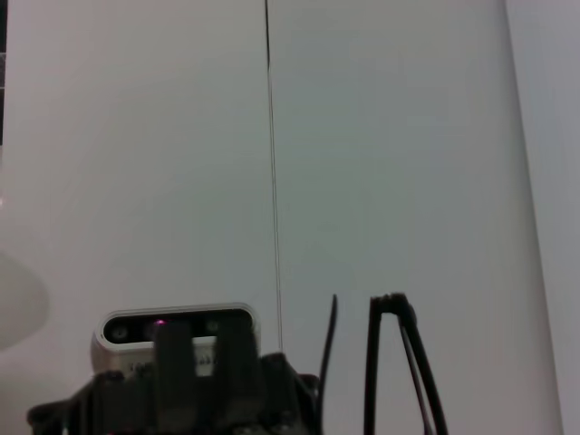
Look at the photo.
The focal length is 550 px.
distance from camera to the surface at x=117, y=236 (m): 0.63
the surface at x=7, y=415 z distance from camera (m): 0.58
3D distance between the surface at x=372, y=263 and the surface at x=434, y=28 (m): 0.33
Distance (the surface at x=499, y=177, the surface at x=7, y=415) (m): 0.63
